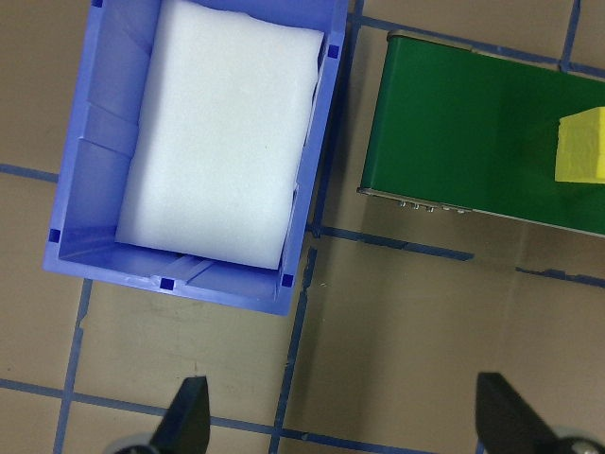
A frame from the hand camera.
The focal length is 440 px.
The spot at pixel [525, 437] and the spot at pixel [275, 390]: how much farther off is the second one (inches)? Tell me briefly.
Approximately 15.5 in.
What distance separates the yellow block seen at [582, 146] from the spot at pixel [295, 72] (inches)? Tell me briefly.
Around 11.2 in.
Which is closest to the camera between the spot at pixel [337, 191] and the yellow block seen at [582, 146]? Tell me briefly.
Looks like the yellow block seen at [582, 146].
